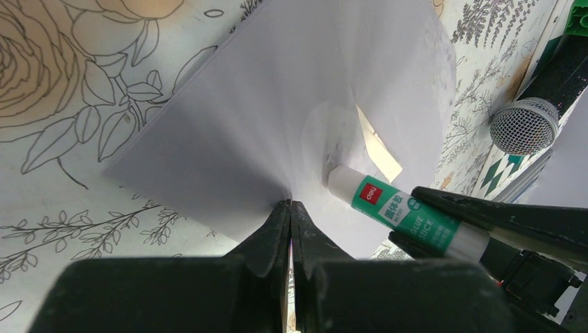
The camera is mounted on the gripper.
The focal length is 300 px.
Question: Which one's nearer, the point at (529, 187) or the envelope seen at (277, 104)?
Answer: The envelope seen at (277, 104) is the nearer one.

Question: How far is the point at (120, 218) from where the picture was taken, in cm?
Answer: The camera is 10.2 cm from the point at (120, 218).

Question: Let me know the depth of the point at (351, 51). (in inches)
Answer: About 5.2 in from the camera.

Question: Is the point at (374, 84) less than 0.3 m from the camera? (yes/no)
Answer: yes

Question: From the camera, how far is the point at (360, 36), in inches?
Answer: 5.1 in from the camera.

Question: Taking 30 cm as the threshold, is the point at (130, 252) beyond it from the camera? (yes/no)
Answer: no

